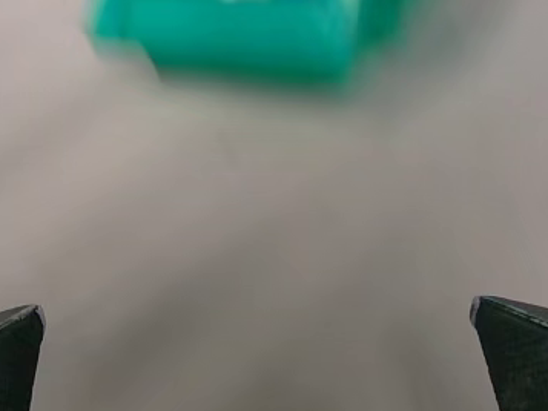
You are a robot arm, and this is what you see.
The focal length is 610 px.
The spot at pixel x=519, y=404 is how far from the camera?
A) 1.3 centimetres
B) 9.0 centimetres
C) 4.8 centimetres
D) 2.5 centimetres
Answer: B)
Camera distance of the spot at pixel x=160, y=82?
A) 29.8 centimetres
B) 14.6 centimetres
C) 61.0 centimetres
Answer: A)
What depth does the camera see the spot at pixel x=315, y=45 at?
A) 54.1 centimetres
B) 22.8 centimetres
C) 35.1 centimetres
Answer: B)
